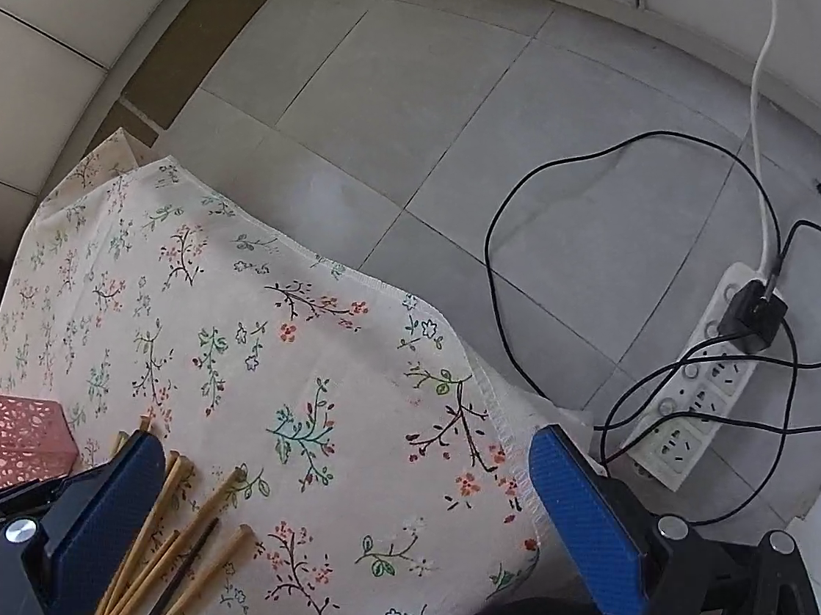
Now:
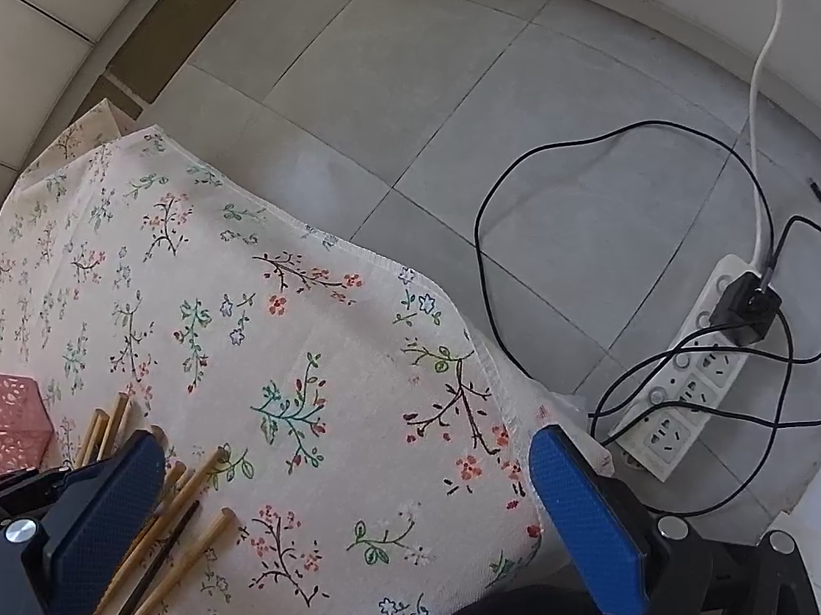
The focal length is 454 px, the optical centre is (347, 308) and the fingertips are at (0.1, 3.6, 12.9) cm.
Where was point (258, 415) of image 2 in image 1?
[272, 437]
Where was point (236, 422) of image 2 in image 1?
[252, 443]
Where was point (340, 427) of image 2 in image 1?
[348, 447]
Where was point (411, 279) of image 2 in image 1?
[414, 305]
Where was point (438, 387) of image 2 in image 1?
[439, 408]
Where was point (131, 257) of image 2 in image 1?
[150, 287]
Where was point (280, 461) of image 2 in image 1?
[293, 479]
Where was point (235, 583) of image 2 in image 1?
[252, 595]
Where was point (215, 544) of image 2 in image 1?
[234, 559]
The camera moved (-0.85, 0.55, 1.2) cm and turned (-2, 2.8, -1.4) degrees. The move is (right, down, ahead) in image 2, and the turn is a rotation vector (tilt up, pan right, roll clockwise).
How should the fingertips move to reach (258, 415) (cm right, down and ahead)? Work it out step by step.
Match in image 1: (272, 437)
Lens distortion: too large to triangulate
Depth ≈ 22.1 cm
Right of the camera ≈ -4.5 cm
Down from the camera ≈ 5.4 cm
Offset = (right, down, depth) - fingertips = (-4.5, 5.4, 22.1) - (0.1, 3.6, 12.9) = (-4.6, 1.8, 9.2) cm
Between the fingers? no
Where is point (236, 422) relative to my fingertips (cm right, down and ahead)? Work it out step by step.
Match in image 1: (252, 443)
Lens distortion: small
With the camera's turn undone = (252, 443) rotated by (2, -2.8, 1.4) degrees = (227, 425)
Disparity in x = 227 - 236 = -9 px, too small to triangulate
Depth ≈ 22.7 cm
Right of the camera ≈ -5.8 cm
Down from the camera ≈ 6.0 cm
Offset = (right, down, depth) - fingertips = (-5.8, 6.0, 22.7) - (0.1, 3.6, 12.9) = (-5.9, 2.4, 9.8) cm
Between the fingers? no
